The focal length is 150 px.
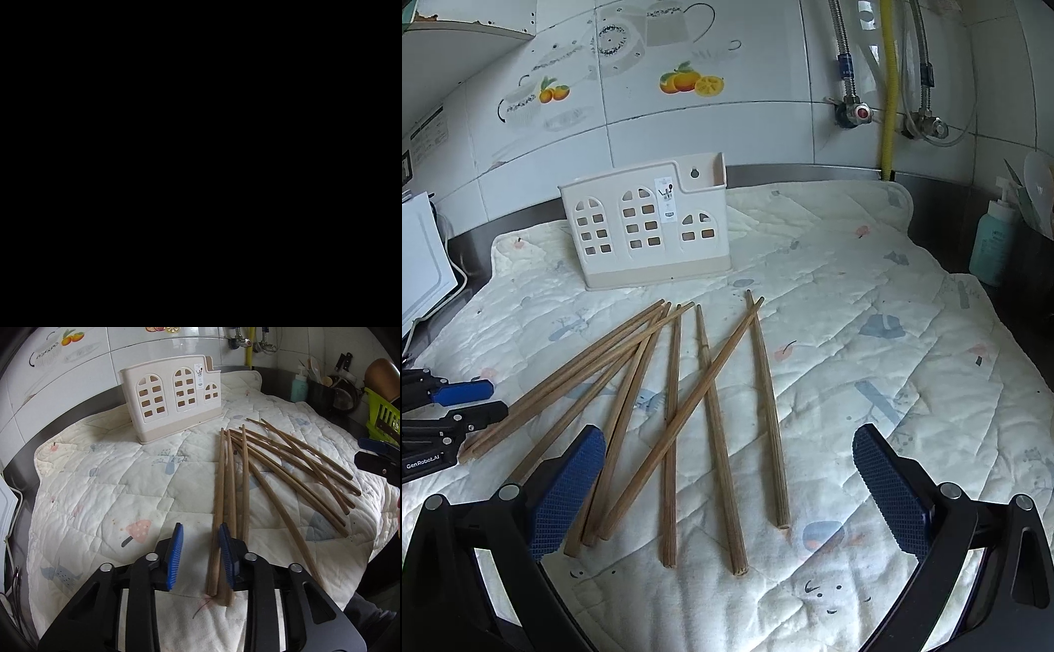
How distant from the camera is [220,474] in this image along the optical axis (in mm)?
177

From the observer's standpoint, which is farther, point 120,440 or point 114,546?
point 120,440

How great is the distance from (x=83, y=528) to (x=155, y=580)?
14.5 cm

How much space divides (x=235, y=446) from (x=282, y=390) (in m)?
0.57

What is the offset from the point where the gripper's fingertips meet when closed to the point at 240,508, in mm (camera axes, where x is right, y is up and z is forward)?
(39, 16, 18)

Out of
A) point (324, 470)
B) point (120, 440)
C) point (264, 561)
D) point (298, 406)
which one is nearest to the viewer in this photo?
point (264, 561)

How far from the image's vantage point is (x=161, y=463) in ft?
0.68

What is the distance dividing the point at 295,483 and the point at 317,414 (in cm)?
37.2

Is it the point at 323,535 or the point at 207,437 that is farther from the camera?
the point at 207,437

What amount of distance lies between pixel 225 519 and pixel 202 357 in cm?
27.2

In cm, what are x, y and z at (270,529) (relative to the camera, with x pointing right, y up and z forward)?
(6.4, -3.7, 12.9)

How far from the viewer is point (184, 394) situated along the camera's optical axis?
0.766 feet

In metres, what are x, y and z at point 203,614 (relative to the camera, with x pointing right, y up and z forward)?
(0.001, -0.092, 0.085)

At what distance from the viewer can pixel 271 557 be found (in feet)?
0.36

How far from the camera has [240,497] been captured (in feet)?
0.52

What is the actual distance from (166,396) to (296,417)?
12.09 inches

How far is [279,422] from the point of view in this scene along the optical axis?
28.3 centimetres

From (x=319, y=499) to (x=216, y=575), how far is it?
13.8 cm

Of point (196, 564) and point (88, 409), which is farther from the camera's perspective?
point (88, 409)

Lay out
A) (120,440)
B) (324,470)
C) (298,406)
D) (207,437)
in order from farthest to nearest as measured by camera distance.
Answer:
1. (298,406)
2. (120,440)
3. (207,437)
4. (324,470)

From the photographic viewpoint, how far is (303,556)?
10.5cm

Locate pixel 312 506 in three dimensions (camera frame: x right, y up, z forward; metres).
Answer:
(0.123, -0.020, 0.138)

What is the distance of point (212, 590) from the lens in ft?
0.32

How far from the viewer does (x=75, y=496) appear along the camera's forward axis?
0.18m

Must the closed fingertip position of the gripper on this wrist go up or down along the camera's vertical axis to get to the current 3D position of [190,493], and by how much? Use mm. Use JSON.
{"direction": "up", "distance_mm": 30}

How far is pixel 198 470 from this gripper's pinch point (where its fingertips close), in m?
0.09

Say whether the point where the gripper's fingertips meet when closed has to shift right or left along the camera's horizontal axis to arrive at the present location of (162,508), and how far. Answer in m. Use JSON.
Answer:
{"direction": "left", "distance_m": 0.040}
